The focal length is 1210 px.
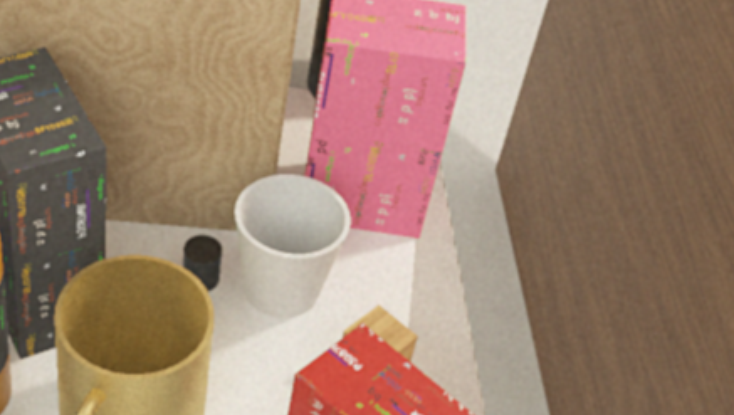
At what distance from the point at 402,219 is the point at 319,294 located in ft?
0.290

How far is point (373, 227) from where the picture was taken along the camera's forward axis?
90.6 centimetres

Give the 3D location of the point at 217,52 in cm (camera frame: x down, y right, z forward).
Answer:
(-9.9, -9.6, 77.0)

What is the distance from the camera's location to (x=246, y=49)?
76.9 centimetres

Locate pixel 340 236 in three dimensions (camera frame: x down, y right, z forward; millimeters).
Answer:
(19, -18, 814)

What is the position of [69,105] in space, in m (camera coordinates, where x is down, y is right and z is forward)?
(-0.061, -0.177, 0.705)

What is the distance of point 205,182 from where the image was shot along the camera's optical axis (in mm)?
852

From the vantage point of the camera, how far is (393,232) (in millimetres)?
909

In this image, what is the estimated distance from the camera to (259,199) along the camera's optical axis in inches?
32.61

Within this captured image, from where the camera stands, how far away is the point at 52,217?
702mm

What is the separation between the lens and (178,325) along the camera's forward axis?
2.462 ft

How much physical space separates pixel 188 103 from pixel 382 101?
130mm

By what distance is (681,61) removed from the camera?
4.191 feet

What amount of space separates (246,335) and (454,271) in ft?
0.553

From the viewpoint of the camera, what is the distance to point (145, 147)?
82.6cm
